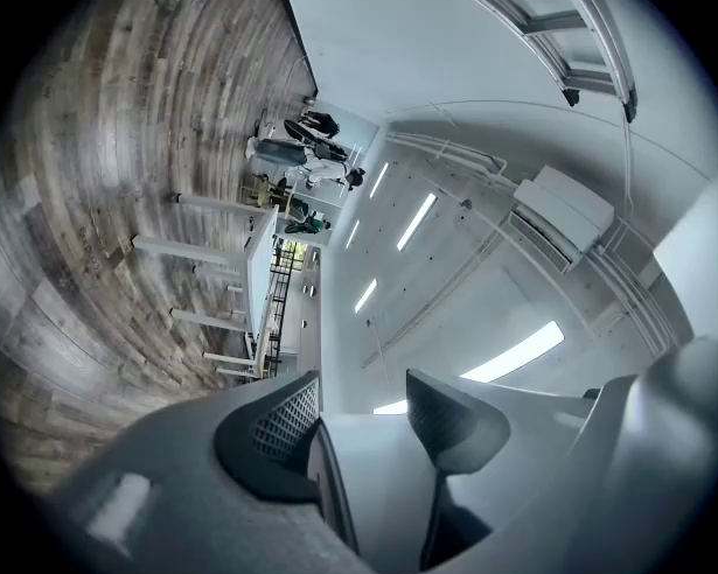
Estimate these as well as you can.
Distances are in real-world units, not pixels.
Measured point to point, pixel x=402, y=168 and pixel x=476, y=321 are 5.78 metres apart.
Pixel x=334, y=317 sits 5.80 metres from the camera.
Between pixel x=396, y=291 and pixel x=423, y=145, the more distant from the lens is pixel x=396, y=291.
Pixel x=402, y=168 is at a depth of 5.52 metres.
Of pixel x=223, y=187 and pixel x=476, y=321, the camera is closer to pixel x=223, y=187.
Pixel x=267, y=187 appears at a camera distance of 2.34 metres.
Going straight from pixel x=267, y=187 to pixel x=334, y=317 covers 4.36 metres.
